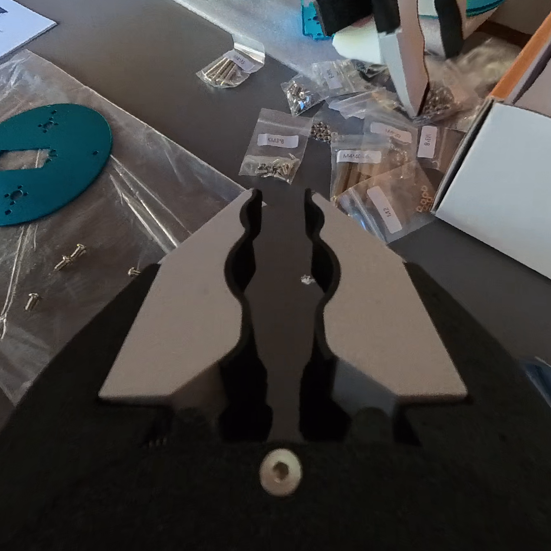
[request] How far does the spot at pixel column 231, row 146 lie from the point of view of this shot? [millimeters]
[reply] approx. 248mm
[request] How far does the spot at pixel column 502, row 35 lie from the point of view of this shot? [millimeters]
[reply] approx. 262mm
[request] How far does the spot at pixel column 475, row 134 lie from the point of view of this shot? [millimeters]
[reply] approx. 149mm
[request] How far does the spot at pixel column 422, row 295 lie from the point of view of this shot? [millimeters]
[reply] approx. 85mm
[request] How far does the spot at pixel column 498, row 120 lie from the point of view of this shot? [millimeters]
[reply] approx. 132mm
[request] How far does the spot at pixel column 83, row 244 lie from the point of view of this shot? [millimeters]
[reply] approx. 229mm
